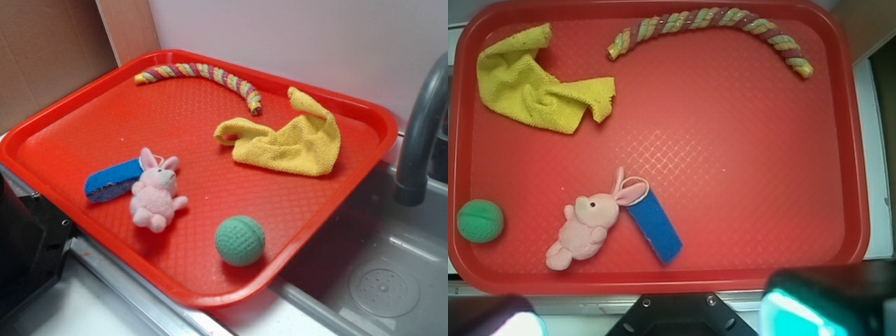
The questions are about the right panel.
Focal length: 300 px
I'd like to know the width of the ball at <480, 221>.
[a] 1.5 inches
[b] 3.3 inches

[a]

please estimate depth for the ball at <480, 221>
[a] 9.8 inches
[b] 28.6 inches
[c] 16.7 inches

[a]

